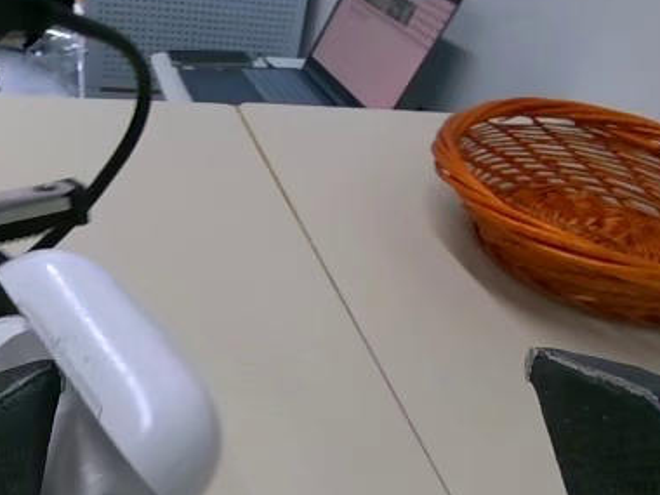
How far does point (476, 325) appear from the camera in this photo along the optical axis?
481 millimetres

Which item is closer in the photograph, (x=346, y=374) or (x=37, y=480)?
(x=37, y=480)

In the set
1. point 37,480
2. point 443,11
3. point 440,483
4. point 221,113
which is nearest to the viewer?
point 37,480

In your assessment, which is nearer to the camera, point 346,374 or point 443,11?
point 346,374

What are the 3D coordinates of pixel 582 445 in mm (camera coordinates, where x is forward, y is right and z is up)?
(91, 33, -26)

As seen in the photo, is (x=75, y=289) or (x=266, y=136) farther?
(x=266, y=136)

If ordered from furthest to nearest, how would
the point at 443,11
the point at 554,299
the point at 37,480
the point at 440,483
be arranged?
the point at 443,11, the point at 554,299, the point at 440,483, the point at 37,480

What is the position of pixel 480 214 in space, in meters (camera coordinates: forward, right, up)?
(0.474, 0.100, 0.021)

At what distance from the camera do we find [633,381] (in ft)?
0.272

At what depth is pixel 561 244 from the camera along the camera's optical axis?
17.09 inches

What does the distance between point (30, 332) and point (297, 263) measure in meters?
0.398

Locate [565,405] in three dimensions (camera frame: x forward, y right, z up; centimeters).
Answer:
(9.6, 3.2, -2.2)

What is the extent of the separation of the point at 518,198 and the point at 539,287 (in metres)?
0.136

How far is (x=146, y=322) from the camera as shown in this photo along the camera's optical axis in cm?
10.1

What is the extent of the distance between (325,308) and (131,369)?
0.378 meters

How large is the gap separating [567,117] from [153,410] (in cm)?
63.5

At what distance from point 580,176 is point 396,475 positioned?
399 millimetres

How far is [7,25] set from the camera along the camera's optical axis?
0.177 m

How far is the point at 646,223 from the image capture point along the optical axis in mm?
631

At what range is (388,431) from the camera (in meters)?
0.380

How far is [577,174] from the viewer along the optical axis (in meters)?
0.653

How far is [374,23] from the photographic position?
1137mm
